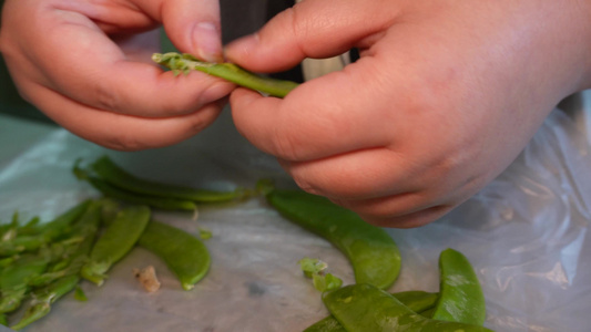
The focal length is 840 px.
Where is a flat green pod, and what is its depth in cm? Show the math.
Location: (344, 235)
Endpoints: (273, 189), (398, 272)
Apparent size = √((398 − 273)² + (272 − 189)²) = 150 px
Actual size ≈ 6.6 cm
Depth = focal length × actual size / apparent size = 840 × 6.6 / 150 = 37.0 cm
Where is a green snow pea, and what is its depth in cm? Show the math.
Location: (156, 187)
Endpoints: (90, 167), (243, 196)
Apparent size = √((243 − 90)² + (196 − 167)²) = 156 px
Actual size ≈ 8.0 cm
Depth = focal length × actual size / apparent size = 840 × 8.0 / 156 = 43.1 cm
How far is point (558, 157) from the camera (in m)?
0.389
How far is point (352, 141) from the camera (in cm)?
28.9
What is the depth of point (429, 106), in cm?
28.2
